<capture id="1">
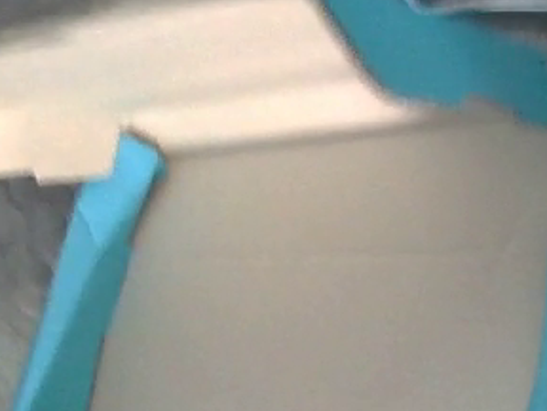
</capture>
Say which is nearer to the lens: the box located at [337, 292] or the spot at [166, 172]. I'd say the box located at [337, 292].
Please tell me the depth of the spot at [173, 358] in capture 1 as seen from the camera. I'd say 29.3 centimetres.
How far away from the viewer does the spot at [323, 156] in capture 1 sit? Around 29.3 centimetres.
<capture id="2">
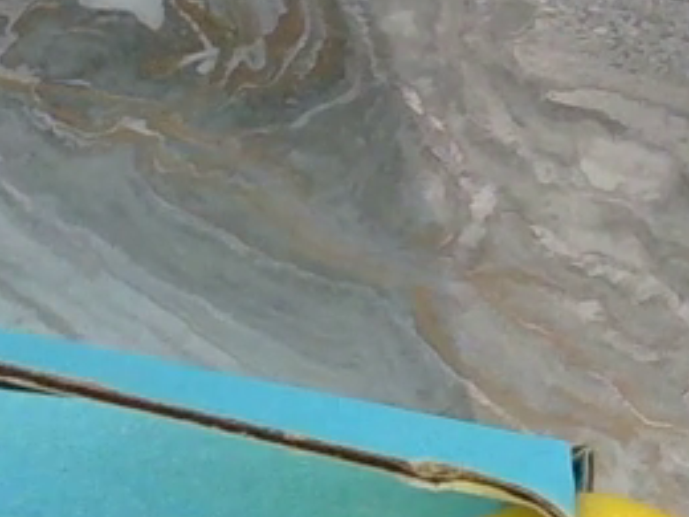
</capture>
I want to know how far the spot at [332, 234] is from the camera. Estimated at 25.1 centimetres.
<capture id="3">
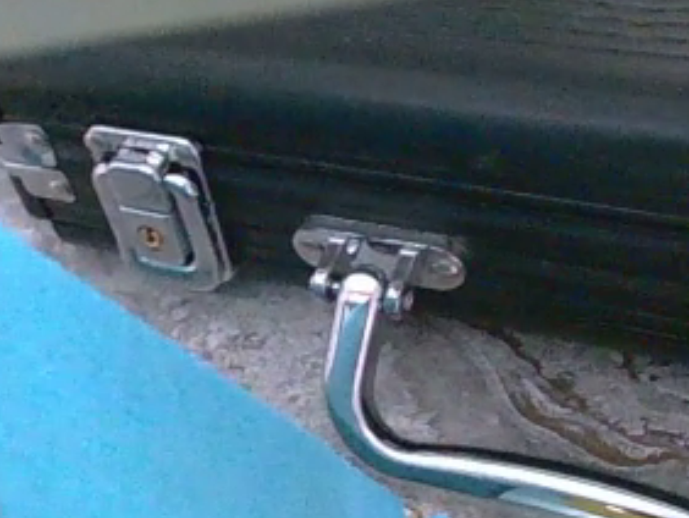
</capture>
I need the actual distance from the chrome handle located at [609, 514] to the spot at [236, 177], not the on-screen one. Best guess: 9.5 centimetres.
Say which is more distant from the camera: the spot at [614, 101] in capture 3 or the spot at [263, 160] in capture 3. The spot at [263, 160] in capture 3 is further.
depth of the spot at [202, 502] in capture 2 11.5 centimetres.
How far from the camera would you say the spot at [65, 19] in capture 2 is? Depth: 27.0 centimetres.
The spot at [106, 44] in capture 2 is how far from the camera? The camera is 26.8 centimetres from the spot at [106, 44] in capture 2.
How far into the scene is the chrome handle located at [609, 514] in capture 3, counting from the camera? Roughly 16.5 centimetres.
